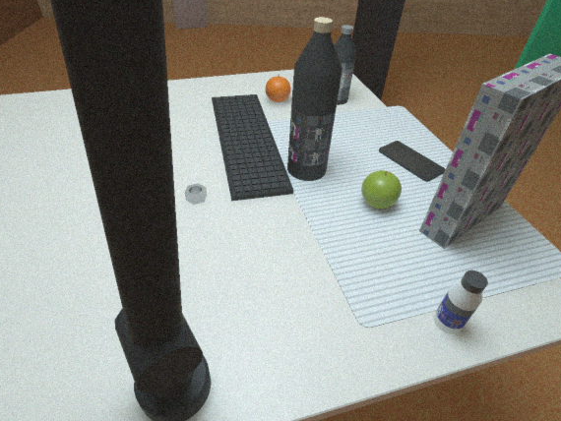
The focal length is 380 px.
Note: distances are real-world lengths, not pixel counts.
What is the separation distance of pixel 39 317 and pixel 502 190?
2.672ft

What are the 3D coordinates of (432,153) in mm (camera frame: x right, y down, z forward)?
(367, -136, 917)

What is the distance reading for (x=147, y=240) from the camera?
27.5 centimetres

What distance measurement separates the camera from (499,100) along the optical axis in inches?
20.19

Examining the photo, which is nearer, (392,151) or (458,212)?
(458,212)

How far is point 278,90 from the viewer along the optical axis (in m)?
1.035

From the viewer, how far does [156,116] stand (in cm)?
22.5

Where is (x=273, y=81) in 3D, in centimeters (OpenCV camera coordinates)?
(-2.1, -35.5, 103.9)

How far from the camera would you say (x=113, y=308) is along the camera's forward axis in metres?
0.574

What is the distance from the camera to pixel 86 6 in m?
0.175

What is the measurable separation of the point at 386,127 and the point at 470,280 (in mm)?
586

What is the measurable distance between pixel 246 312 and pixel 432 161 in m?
0.571

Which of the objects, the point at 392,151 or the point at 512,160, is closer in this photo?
the point at 512,160

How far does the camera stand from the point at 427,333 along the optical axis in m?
0.566

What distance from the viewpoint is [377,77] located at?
1896 millimetres

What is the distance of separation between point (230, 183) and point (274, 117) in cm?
31.6

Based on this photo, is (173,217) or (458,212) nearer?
(173,217)
